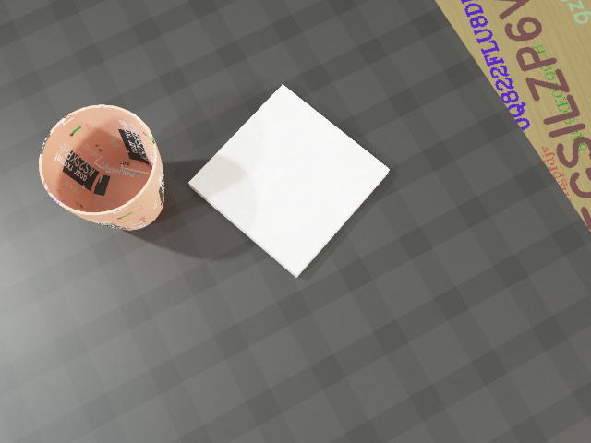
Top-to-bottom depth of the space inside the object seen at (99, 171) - 5 cm
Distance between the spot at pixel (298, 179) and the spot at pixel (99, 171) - 10 cm
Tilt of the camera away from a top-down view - 15 deg
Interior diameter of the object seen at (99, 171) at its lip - 5 cm
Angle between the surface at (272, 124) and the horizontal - 0 deg
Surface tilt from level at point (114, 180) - 0 deg
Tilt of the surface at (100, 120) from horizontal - 85 deg
